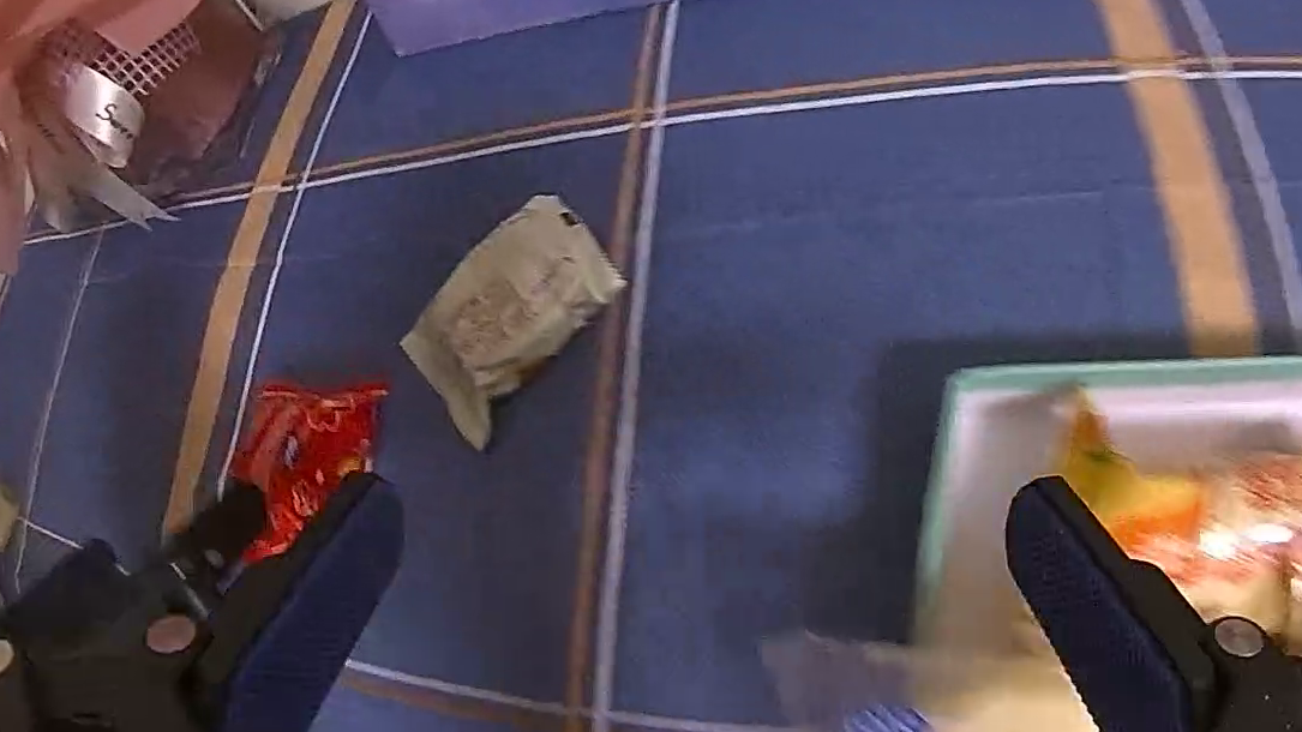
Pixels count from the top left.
> Cropping away the half of the image with the red pack, which half would be kept, right or left? Return JSON.
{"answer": "right"}
> Reading the objects left to right like words in a sentence, does the white snack packet at (535, 280) come before or after the red pack? Return JSON.
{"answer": "after"}
> In pixel coordinates where y counts downward from the top row, which of the red pack or the white snack packet at (535, 280) has the larger y value? Return JSON.
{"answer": "the red pack"}
